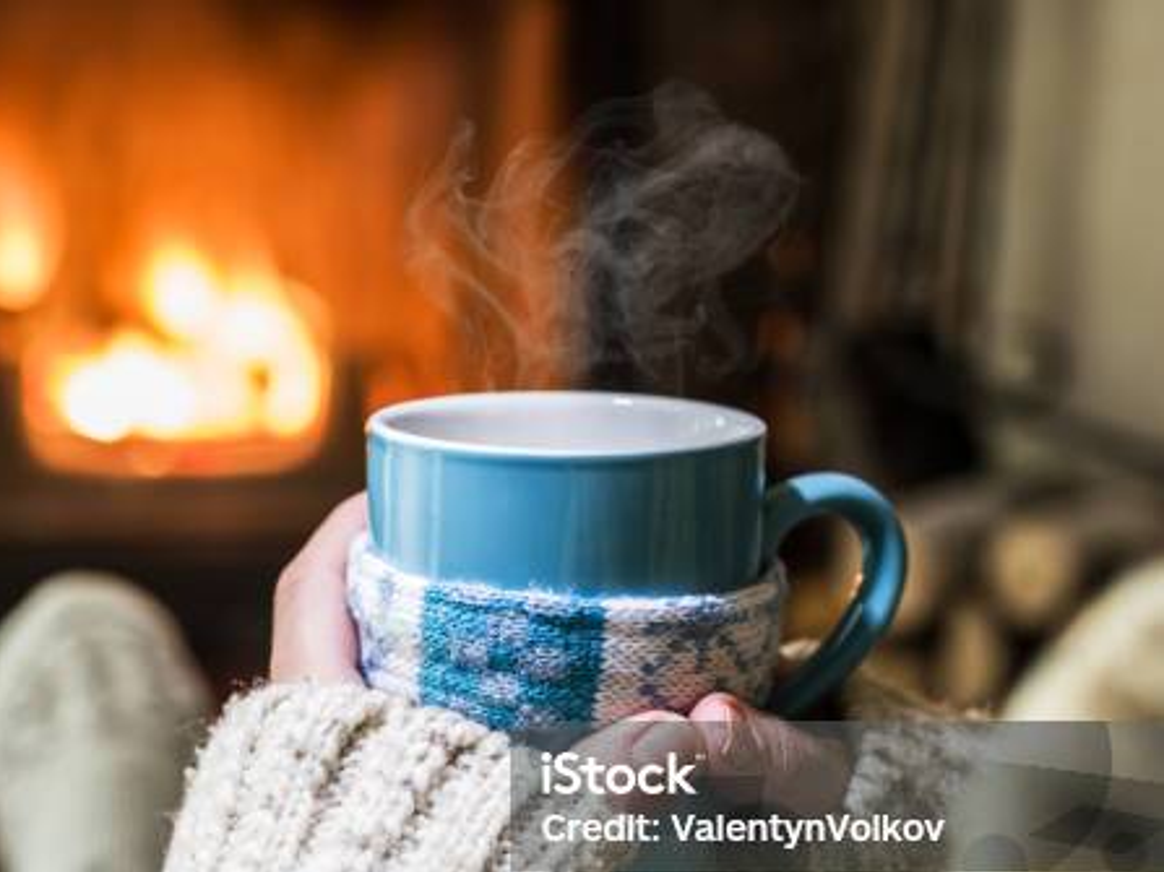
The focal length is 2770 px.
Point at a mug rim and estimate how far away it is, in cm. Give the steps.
Pixel: (472, 449)
Endpoints: (368, 422), (764, 428)
Size in the image = √((764 - 368)² + (428 - 422)²) = 396 px
Real size ≈ 9.4 cm
Depth = focal length · real size / size in the image = 2770 · 9.4 / 396 = 65.8 cm
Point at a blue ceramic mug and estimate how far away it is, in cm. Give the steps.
Pixel: (618, 537)
Endpoints: (389, 407), (837, 683)
Size in the image = √((837 - 389)² + (683 - 407)²) = 526 px
Real size ≈ 12.1 cm
Depth = focal length · real size / size in the image = 2770 · 12.1 / 526 = 63.7 cm
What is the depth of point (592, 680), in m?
0.631
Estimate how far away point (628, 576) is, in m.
0.632
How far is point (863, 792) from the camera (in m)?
0.671
